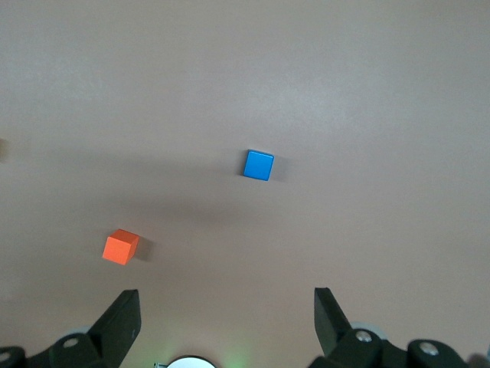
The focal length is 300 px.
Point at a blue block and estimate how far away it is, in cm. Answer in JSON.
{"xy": [259, 161], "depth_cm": 57.1}
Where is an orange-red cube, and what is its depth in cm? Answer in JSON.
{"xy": [121, 244], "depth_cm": 60.3}
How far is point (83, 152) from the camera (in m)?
0.619
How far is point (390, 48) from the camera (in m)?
0.567
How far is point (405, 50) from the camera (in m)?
0.567
